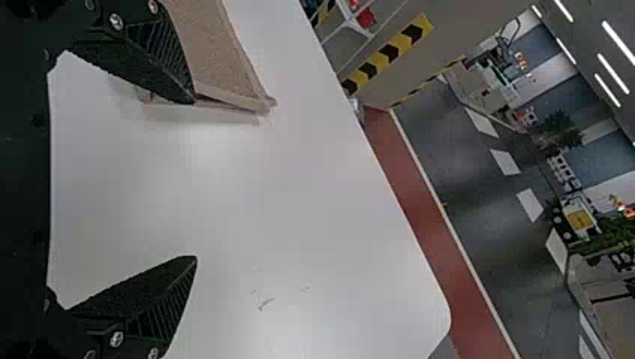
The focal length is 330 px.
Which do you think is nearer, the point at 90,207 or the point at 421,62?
the point at 90,207

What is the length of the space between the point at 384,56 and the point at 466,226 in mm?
1875

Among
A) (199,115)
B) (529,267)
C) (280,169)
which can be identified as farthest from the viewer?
(529,267)

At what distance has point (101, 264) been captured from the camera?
8.17 inches

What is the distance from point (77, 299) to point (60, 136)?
11.4cm

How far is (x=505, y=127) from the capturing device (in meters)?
8.878

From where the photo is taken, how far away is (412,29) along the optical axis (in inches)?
82.10

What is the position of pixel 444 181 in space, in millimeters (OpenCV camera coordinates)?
(1246, 37, 3325)

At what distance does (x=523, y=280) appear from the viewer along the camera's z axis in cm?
356.6

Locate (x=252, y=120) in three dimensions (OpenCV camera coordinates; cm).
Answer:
(-8.2, -6.8, 38.0)

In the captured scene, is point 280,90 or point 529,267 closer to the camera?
point 280,90

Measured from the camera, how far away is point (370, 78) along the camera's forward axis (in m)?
2.355

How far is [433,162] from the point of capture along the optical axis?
3401 millimetres

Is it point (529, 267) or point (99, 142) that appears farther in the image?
point (529, 267)

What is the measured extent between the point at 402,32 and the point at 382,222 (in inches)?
77.82

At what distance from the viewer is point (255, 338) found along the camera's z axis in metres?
0.256

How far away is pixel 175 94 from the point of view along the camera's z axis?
7.11 inches

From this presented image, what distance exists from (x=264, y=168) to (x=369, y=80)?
85.22 inches

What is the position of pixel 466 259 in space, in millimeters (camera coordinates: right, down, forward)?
(1223, 692, 2747)

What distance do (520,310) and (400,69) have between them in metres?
2.501

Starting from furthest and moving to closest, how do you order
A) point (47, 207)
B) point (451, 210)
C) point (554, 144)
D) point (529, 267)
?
point (554, 144), point (529, 267), point (451, 210), point (47, 207)

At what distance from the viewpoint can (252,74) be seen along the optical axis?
411mm

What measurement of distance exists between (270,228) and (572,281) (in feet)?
21.711
